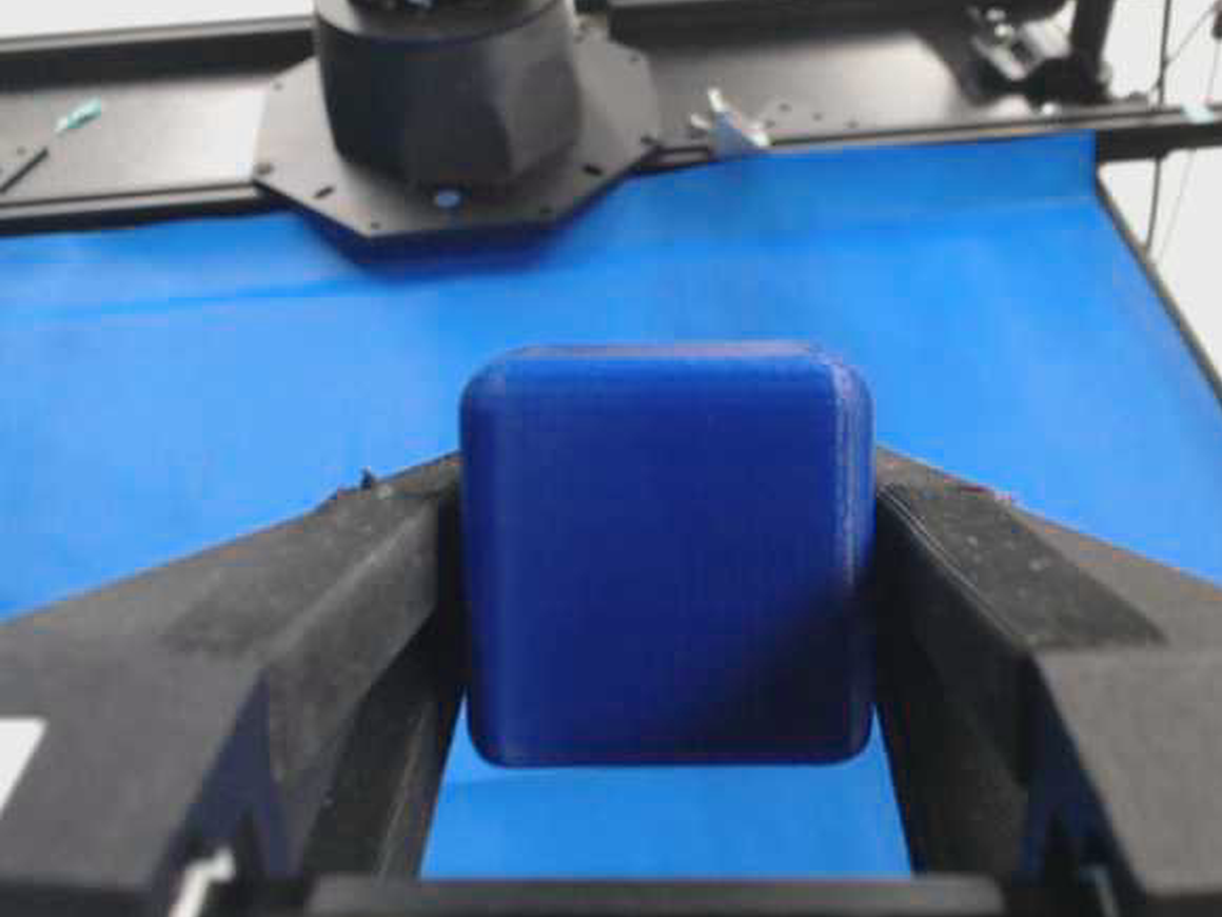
**Before I do anything, I need to know how wide the block is. (in cm) Digits only.**
4.2

